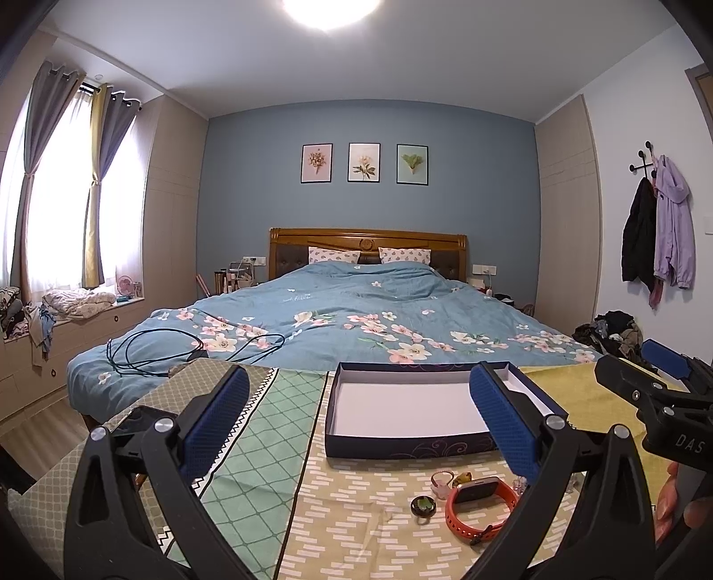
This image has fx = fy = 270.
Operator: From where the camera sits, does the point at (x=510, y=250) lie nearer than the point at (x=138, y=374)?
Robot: nope
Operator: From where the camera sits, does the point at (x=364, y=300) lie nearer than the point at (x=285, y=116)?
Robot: yep
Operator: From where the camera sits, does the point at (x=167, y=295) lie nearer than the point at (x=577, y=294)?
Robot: nope
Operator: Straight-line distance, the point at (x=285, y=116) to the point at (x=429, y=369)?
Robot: about 9.4 feet
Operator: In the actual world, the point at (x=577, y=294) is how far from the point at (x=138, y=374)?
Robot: about 8.8 feet
